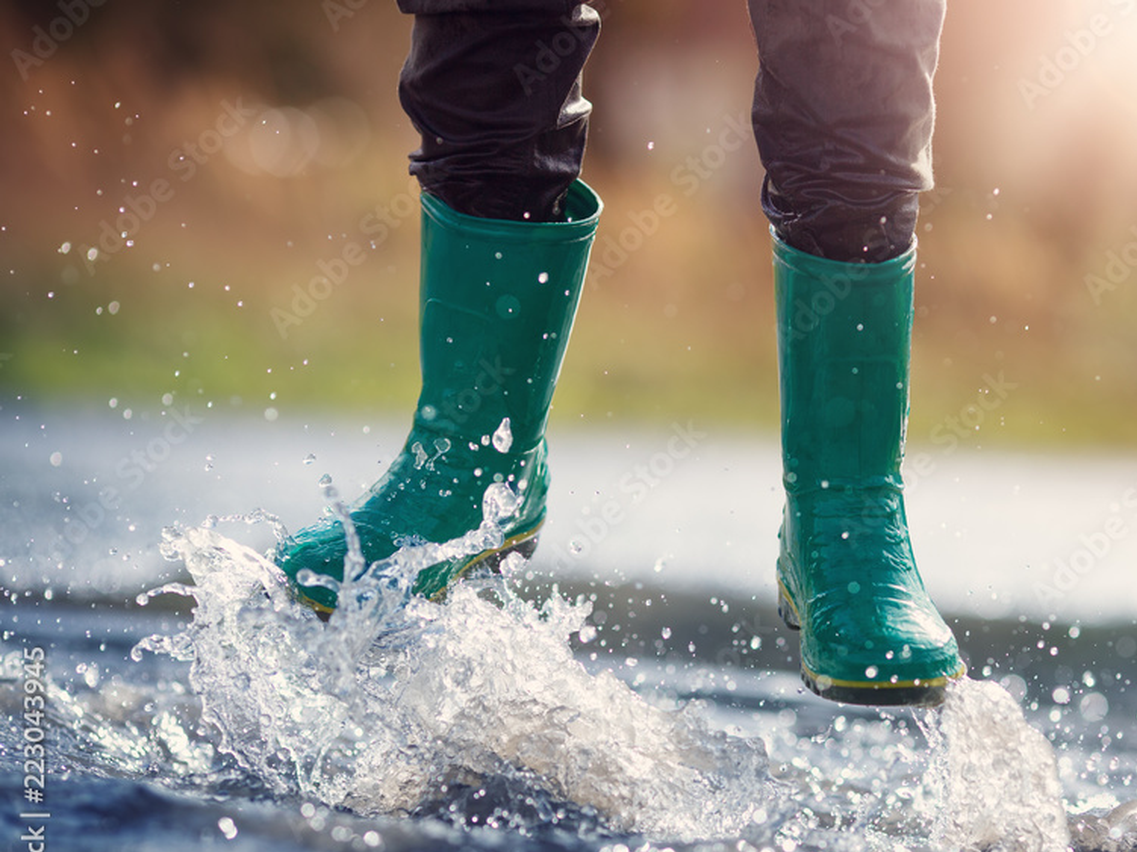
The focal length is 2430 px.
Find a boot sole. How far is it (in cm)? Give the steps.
Position in the image: (473, 563)
Opposite edges: (300, 603), (539, 542)
Apparent size = √((539 − 300)² + (603 − 542)²) = 247 px
True size ≈ 14.4 cm
Depth = focal length × true size / apparent size = 2430 × 14.4 / 247 = 141.7 cm
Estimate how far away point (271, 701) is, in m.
1.29
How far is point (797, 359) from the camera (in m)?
1.35
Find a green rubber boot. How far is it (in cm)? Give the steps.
Position in the image: (851, 485)
Opposite edges: (828, 262), (874, 702)
Apparent size = √((874 − 828)² + (702 − 262)²) = 442 px
True size ≈ 24.4 cm
Depth = focal length × true size / apparent size = 2430 × 24.4 / 442 = 134.1 cm
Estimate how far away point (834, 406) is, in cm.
134.3
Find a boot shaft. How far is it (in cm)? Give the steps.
Position in the image: (497, 315)
Opposite edges: (464, 442), (579, 182)
Apparent size = √((579 − 464)² + (442 − 182)²) = 284 px
True size ≈ 15.9 cm
Depth = focal length × true size / apparent size = 2430 × 15.9 / 284 = 136.0 cm
